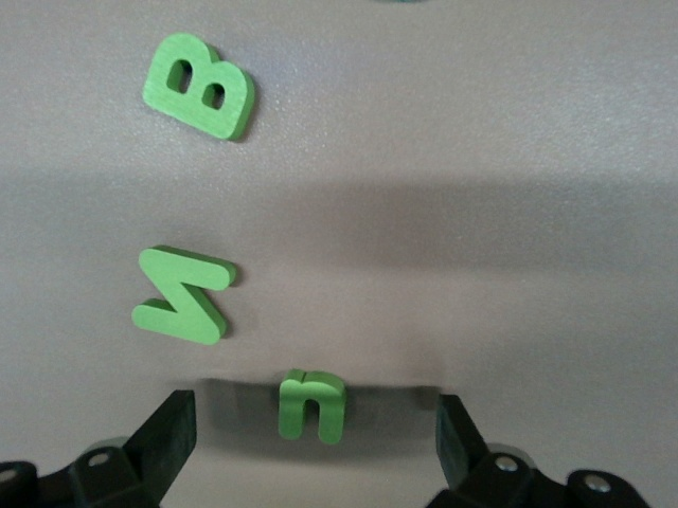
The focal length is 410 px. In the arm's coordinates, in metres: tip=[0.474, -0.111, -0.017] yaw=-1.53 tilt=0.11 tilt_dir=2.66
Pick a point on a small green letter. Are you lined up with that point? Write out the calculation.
Small green letter: at (321, 386)
Spot straight below the gripper: (316, 413)
Error right in the picture ≈ 0.004 m
Error up in the picture ≈ 0.021 m
Picture right, in the arm's axes = (cos(yaw), sin(yaw)) = (cos(-1.53), sin(-1.53)) = (0.041, -0.999)
Picture up, in the arm's axes = (-sin(yaw), cos(yaw)) = (0.999, 0.041)
Move = error right * picture right + error up * picture up = 0.004 * (0.041, -0.999) + 0.021 * (0.999, 0.041) = (0.021, -0.003) m
Goal = tip + move = (0.474, -0.111) + (0.021, -0.003) = (0.495, -0.114) m
Length of the move = sqrt(0.021^2 + (-0.003)^2) = 0.021 m
Lined up (within 0.02 m)? 0.021 >= 0.02, so no
